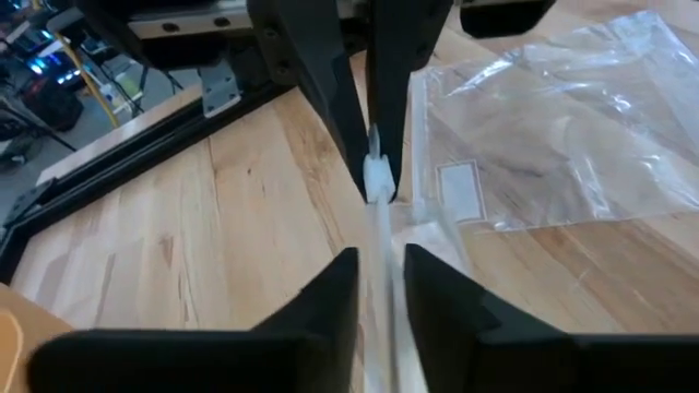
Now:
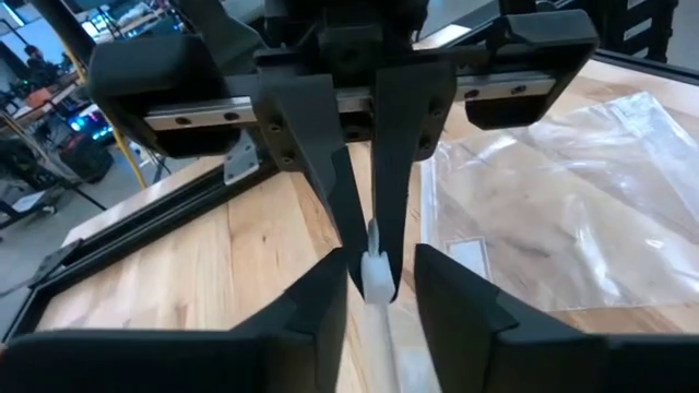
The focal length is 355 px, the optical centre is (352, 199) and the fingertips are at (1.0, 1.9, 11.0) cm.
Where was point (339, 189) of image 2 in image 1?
[340, 95]
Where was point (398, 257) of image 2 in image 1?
[397, 161]
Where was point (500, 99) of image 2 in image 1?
[497, 6]
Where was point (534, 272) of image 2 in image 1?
[526, 192]
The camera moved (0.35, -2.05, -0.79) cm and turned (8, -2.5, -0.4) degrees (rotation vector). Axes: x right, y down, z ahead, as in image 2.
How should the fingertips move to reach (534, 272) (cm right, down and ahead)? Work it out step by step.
Same point in image 1: (526, 192)
Lens distortion: small
Corrected for the turn = (526, 192) rotated by (-8, 2.5, 0.4) degrees = (547, 244)
Shift in y = 244 - 272 = -28 px
Pixels from centre = 244 - 199 = 45 px
Depth = (focal length · move down - pixels from centre · move ahead) / shift = (355 · (-2.05) - 45 · (-0.79)) / (-28) = (-727.75 - (-35.55)) / (-28) = -692.2 / (-28) = 24.7 cm
Right of the camera = (x - centre x) · depth / focal length = (534 - 352) · 24.7 / 355 = 12.7 cm
Down from the camera = (y - centre y) · depth / focal length = (272 - 199) · 24.7 / 355 = 5.1 cm
From the fingertips = (right, down, depth) - fingertips = (12.7, 5.1, 24.7) - (1.0, 1.9, 11.0) = (11.7, 3.2, 13.7) cm
Is that point where the fingertips would close? no
